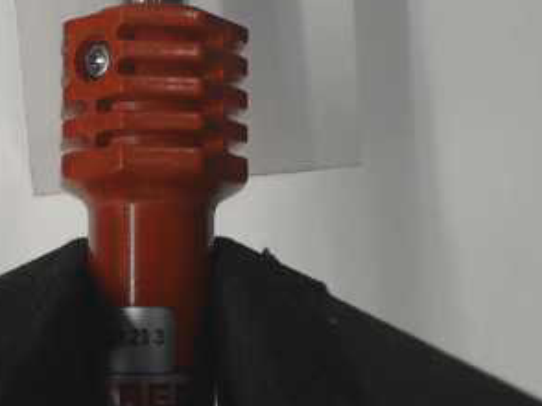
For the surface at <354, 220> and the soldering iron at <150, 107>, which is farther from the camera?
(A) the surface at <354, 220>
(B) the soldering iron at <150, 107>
A
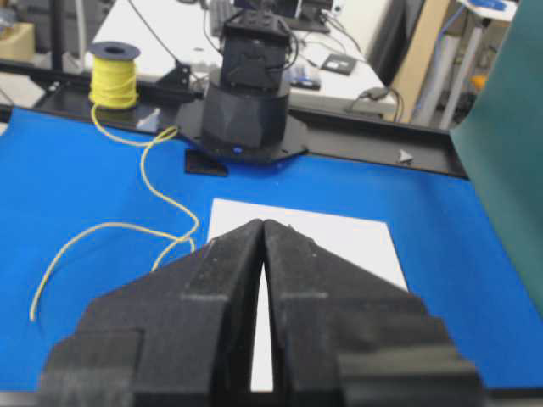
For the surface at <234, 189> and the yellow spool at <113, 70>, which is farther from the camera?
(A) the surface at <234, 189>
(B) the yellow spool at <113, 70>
B
